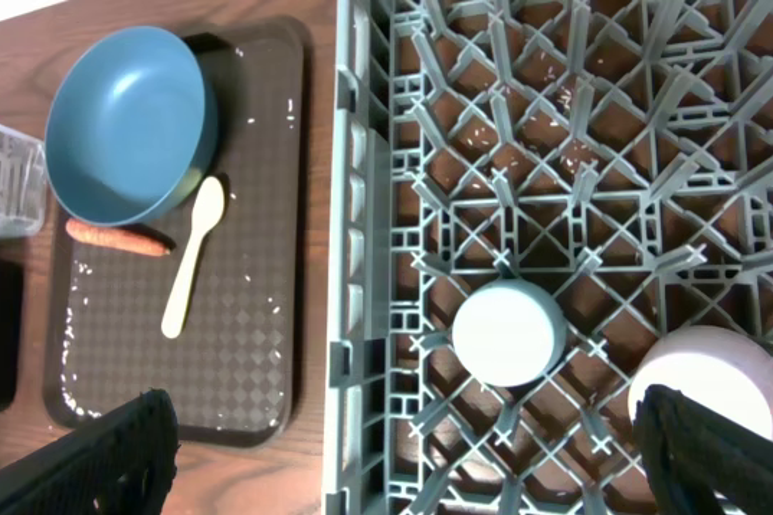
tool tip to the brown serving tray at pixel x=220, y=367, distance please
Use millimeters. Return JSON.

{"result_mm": 388}

